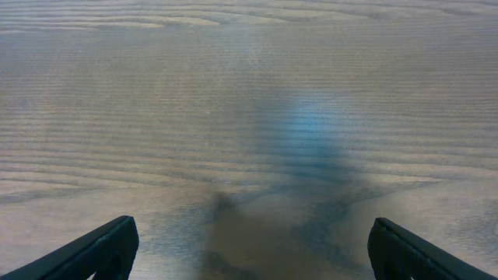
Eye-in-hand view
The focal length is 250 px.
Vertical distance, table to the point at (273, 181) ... 0 centimetres
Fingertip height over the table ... 8 centimetres
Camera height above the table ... 18 centimetres
